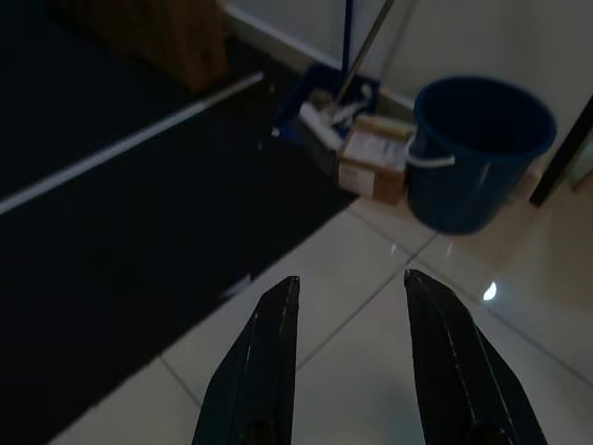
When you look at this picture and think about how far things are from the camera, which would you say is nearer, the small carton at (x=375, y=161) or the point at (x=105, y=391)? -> the point at (x=105, y=391)
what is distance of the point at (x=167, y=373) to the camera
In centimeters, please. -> roughly 78.2 centimeters
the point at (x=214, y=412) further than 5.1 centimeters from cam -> yes
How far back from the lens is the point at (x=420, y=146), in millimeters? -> roughly 890 millimeters
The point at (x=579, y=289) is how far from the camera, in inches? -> roughly 33.8 inches
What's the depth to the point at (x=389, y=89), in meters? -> roughly 1.154 meters
